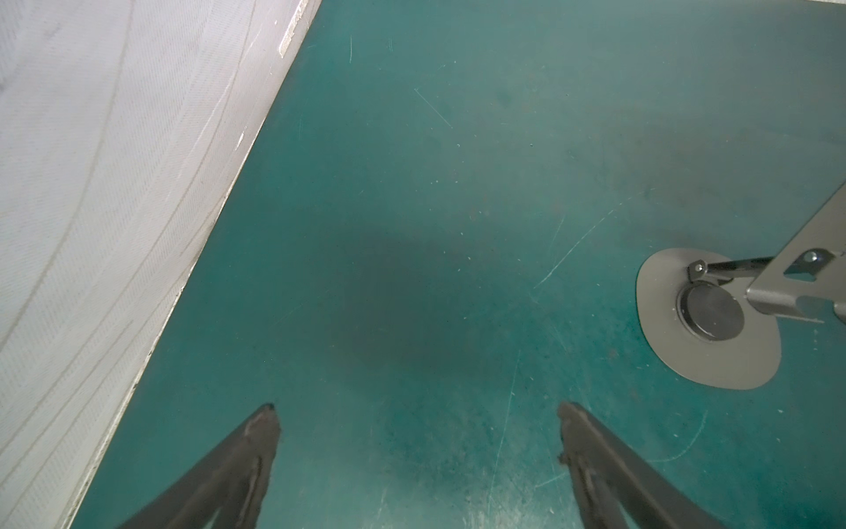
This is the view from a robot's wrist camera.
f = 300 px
* **the grey disc-footed stand at 708,320 horizontal side vs hand:** Right
* **fingertip approach distance the grey disc-footed stand at 708,320:** 0.086 m
